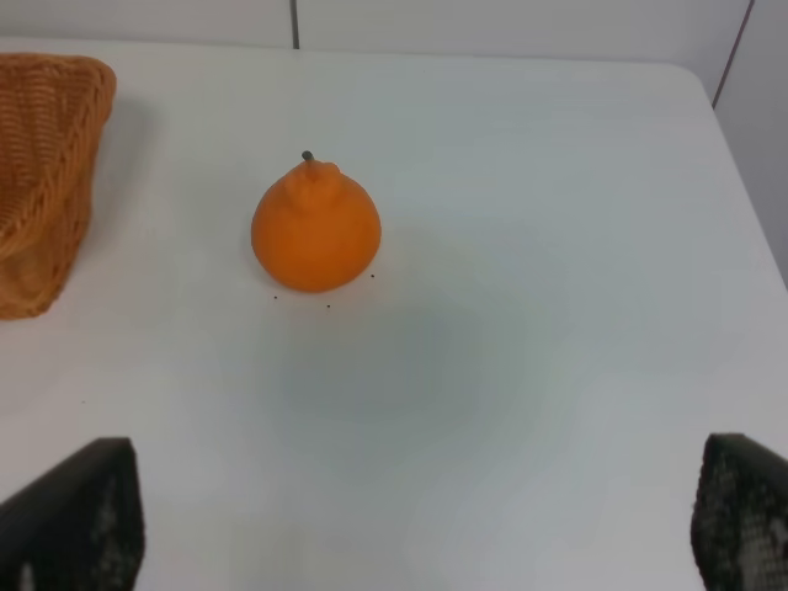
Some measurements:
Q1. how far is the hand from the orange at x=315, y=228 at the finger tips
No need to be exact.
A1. 0.34 m, roughly.

